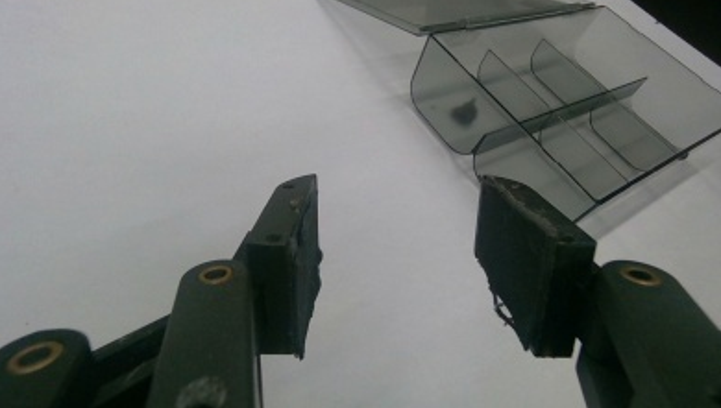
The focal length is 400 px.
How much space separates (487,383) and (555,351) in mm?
93

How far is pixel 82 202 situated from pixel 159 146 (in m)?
0.04

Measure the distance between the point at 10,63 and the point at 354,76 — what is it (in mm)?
177

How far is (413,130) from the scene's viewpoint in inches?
9.26

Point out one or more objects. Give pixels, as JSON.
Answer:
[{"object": "box", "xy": [561, 100]}]

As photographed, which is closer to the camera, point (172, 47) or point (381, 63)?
point (172, 47)

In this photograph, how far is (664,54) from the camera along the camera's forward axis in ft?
0.91

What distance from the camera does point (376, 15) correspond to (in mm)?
245

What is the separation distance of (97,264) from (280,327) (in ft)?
0.36

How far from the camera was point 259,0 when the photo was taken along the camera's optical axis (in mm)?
274

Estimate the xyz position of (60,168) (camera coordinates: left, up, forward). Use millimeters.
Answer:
(128, 15, 168)

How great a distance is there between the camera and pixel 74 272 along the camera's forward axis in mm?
147

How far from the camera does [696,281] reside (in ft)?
0.72

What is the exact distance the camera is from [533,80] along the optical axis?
295 millimetres

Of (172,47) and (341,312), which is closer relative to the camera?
(341,312)

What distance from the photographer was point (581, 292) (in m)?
0.07

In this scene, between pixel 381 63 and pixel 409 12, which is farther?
pixel 381 63

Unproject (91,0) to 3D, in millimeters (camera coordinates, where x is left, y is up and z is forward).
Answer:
(159, 120, 234)
